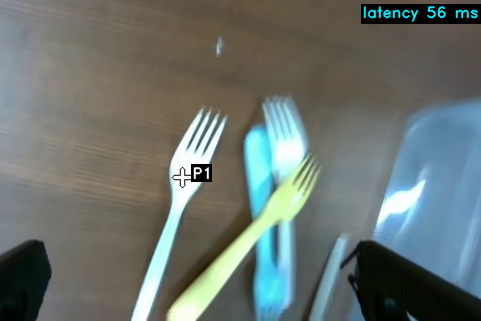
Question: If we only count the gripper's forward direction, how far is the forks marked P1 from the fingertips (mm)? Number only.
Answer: 129

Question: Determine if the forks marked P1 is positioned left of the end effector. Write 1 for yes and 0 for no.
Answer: 1

